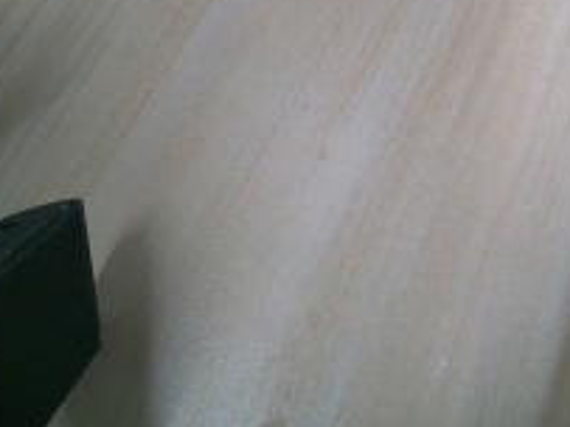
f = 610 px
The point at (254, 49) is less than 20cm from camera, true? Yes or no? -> yes
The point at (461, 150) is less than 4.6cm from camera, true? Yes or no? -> no
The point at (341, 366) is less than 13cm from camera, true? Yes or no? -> yes
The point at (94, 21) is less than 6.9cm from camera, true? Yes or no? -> no
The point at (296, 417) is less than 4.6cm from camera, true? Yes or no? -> no
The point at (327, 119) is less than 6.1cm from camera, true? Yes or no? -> no
